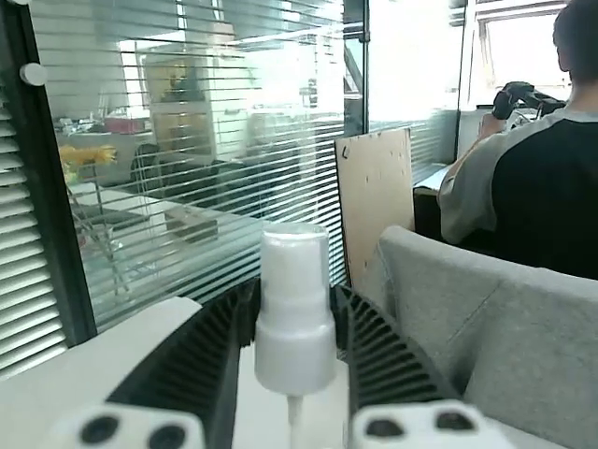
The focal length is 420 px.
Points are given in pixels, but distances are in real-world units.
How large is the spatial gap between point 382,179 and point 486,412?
0.97 meters

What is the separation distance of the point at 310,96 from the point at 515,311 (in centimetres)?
87.4

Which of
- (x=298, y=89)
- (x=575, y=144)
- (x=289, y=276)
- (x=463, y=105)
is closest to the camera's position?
(x=289, y=276)

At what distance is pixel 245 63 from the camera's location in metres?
0.97

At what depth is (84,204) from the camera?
74.9 cm

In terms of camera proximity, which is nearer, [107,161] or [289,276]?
[289,276]

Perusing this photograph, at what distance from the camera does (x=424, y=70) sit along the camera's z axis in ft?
5.64

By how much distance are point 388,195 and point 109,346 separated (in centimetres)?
100.8

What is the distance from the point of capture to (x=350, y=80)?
4.302ft

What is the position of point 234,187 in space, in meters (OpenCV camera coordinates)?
(-0.174, -0.090, 1.015)

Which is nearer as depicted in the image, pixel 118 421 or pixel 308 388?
pixel 118 421

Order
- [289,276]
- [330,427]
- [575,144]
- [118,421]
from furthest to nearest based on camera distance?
[575,144]
[330,427]
[289,276]
[118,421]

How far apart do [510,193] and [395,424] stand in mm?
825

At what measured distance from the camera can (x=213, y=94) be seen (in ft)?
3.02

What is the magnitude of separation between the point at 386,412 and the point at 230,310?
0.173ft

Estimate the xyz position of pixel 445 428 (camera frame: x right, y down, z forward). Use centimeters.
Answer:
(2.4, 3.5, 7.4)

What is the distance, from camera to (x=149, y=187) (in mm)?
844

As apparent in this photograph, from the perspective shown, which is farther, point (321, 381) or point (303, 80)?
point (303, 80)

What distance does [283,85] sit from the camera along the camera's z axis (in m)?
1.09

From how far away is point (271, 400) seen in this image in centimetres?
55.8

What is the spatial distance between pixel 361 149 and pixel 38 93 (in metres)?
0.88

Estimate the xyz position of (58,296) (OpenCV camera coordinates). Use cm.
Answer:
(-41.3, 12.0, 70.4)

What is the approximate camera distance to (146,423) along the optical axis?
0.07 meters
